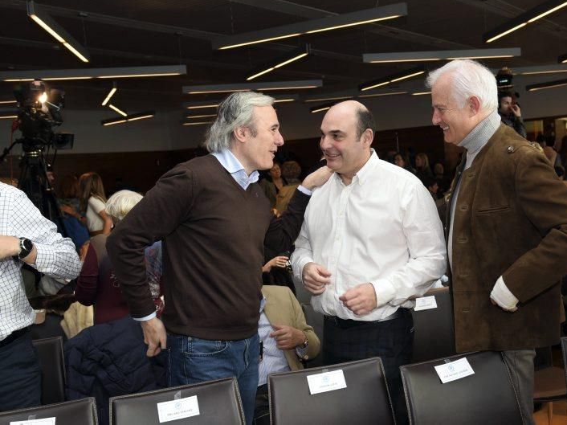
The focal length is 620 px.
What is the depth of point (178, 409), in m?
1.808
